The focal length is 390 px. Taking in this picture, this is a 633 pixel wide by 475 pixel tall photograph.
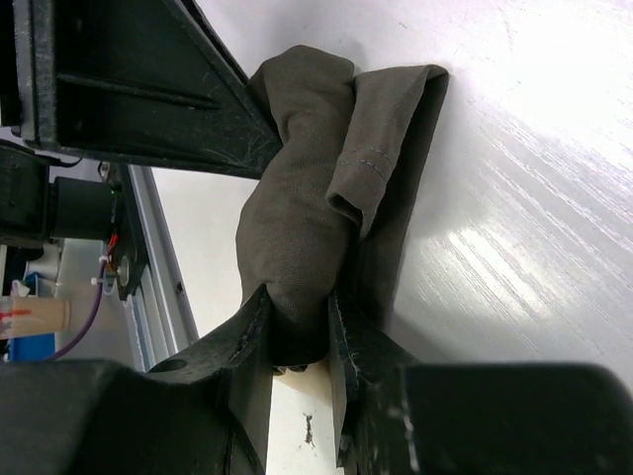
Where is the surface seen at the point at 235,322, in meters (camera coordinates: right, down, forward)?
(-0.021, 0.021, 0.101)

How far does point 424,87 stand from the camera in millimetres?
122

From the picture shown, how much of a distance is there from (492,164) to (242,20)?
0.596 ft

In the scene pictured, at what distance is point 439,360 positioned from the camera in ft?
0.375

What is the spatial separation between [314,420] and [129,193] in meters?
0.309

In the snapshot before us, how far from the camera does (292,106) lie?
0.138 metres

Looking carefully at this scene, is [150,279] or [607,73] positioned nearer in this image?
[607,73]

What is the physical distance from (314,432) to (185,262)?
15.9cm

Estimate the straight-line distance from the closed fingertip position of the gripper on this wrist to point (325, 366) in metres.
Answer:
0.031

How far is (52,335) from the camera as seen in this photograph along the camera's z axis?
2.385 feet

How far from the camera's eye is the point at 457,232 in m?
0.112

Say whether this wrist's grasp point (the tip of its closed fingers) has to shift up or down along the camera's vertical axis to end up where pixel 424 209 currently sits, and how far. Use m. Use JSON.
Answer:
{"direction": "up", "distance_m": 0.029}

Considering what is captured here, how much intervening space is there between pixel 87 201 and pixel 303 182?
0.349 meters

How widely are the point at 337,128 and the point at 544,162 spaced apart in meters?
0.066

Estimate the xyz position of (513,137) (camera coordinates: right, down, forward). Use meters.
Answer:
(0.051, -0.027, 0.101)

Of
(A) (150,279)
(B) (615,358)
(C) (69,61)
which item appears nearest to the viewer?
(B) (615,358)

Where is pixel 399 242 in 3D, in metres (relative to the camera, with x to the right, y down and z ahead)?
(0.026, 0.001, 0.127)

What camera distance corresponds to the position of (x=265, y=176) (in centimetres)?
13.8

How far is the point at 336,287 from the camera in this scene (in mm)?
131

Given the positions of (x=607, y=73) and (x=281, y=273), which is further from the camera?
(x=281, y=273)

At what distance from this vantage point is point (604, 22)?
0.087 metres

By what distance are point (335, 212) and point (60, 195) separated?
0.361 m

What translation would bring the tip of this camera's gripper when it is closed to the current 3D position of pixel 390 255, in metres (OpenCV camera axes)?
(0.029, -0.014, -0.019)

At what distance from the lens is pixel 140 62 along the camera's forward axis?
13.2cm

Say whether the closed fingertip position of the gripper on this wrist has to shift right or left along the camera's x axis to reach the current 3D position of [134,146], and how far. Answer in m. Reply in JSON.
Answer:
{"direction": "left", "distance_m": 0.062}

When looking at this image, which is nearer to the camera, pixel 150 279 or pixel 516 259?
pixel 516 259

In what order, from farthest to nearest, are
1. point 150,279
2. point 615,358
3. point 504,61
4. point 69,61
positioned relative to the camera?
point 150,279 > point 69,61 > point 504,61 > point 615,358
